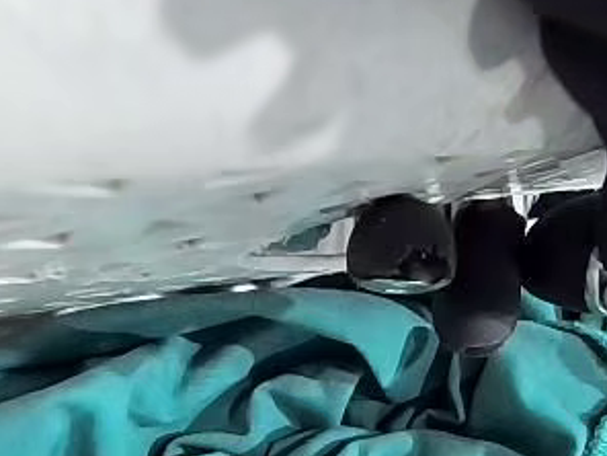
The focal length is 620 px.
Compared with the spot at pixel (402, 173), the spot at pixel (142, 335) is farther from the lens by 7.0 cm.
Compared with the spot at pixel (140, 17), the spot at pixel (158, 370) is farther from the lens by 9.2 cm.
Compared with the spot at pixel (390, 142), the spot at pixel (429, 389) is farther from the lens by 8.9 cm.
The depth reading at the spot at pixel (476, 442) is 14.0 cm.
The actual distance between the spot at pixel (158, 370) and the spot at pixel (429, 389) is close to 6.4 cm.
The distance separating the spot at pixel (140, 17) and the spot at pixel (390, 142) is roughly 2.7 cm.
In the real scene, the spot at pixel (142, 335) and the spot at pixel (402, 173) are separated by 8.9 cm, point to point.
